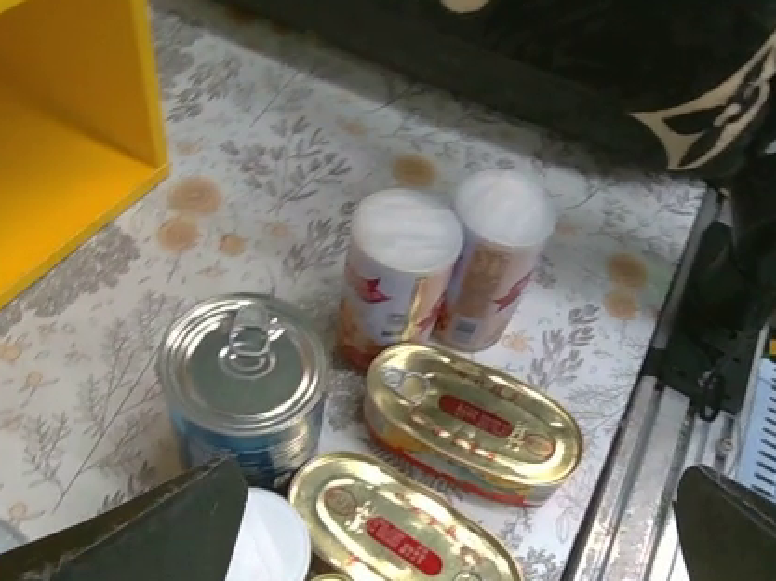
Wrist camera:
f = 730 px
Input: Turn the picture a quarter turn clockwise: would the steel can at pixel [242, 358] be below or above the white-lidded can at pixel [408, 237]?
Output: above
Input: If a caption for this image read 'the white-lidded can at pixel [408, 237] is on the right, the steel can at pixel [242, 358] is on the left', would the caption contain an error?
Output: no
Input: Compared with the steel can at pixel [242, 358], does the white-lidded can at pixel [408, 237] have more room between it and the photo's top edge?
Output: no
